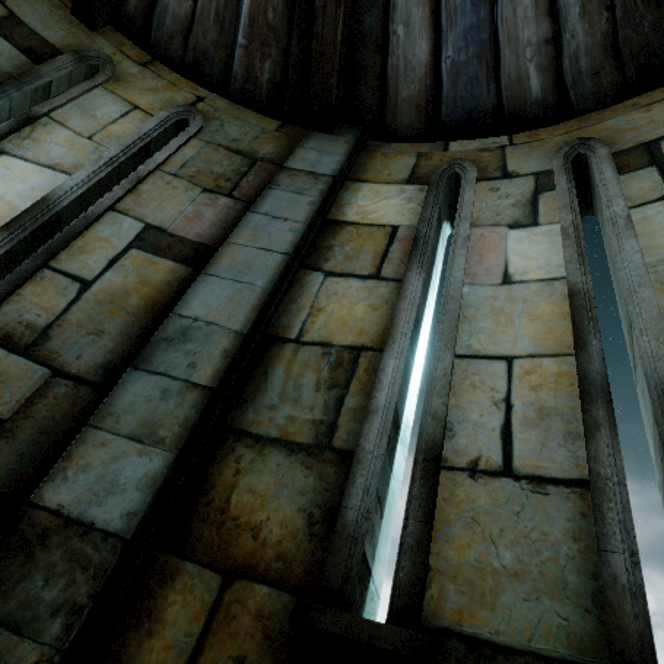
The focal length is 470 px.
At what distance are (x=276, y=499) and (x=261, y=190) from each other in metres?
2.60

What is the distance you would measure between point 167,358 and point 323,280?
113 cm

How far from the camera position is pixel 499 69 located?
150 inches

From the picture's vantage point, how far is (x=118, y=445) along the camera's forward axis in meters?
2.06

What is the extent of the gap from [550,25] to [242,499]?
3970 millimetres

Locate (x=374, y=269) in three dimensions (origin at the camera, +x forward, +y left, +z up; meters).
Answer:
(3.10, -0.28, 0.42)

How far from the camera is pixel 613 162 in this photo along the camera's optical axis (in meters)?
3.18

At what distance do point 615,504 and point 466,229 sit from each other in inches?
77.4

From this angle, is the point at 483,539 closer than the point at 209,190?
Yes

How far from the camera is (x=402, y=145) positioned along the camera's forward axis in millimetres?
4424

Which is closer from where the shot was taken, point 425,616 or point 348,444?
point 425,616

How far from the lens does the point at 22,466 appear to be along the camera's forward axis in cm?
207

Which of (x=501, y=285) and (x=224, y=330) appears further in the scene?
(x=501, y=285)

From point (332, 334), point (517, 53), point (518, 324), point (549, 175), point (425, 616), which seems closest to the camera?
point (425, 616)

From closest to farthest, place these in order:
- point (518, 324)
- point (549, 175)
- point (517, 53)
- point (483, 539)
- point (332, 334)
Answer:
point (483, 539) < point (518, 324) < point (332, 334) < point (549, 175) < point (517, 53)

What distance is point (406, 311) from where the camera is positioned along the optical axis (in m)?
2.71

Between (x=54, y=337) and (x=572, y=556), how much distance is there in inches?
102

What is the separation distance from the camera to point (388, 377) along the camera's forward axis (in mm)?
2379

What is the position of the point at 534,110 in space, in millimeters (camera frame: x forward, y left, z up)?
(3960, -1720, 1899)

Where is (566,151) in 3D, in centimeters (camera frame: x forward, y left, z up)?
(355, -177, 138)

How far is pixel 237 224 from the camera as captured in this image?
344 cm

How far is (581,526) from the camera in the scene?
1.71 meters

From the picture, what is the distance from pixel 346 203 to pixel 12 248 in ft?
7.70
